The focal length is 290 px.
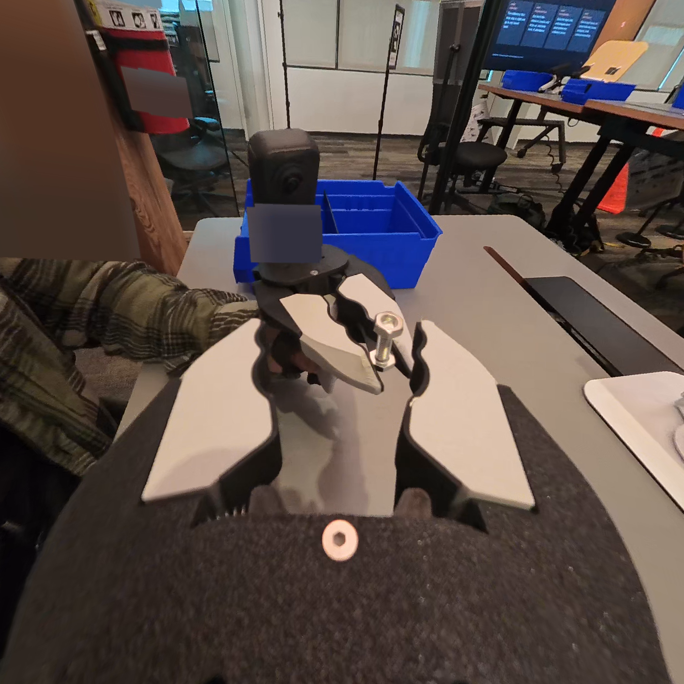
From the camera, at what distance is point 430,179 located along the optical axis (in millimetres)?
3282

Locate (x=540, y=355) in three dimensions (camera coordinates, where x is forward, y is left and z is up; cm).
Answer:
(39.2, -27.1, -1.8)

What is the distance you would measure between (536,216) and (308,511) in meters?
2.89

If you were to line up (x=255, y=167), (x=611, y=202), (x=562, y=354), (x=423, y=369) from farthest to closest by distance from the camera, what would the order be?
(x=611, y=202) > (x=562, y=354) > (x=255, y=167) > (x=423, y=369)

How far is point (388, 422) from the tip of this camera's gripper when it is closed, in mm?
196

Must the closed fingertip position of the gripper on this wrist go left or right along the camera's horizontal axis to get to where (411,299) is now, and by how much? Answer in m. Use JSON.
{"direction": "right", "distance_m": 0.111}

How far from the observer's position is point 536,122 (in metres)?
3.49

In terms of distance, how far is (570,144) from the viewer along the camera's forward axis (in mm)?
4940

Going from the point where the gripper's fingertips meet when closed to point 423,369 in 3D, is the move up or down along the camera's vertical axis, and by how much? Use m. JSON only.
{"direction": "down", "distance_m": 0.018}

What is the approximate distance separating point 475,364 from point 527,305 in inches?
17.99

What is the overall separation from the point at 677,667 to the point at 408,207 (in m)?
0.56

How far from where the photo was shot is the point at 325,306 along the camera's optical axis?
0.623 feet

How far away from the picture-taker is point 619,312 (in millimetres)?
471

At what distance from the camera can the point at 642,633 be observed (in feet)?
0.14

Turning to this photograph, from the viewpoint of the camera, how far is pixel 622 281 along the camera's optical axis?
196.0 cm

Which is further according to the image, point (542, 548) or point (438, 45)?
point (438, 45)

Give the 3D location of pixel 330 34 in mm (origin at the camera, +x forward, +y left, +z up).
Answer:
(3657, 152, 3920)

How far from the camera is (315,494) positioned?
0.837ft

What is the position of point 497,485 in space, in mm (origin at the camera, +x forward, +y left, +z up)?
(62, -34, -31)

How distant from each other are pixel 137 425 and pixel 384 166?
4084 mm

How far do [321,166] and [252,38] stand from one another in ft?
5.62

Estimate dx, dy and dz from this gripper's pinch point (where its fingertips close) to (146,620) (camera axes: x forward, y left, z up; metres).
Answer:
(-0.103, 0.028, -0.048)

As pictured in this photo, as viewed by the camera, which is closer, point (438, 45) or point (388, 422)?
point (388, 422)

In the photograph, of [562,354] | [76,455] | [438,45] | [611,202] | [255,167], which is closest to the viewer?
[255,167]

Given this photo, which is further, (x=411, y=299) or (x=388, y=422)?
(x=411, y=299)

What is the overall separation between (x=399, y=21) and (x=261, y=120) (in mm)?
2547

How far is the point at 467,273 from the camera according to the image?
1.723ft
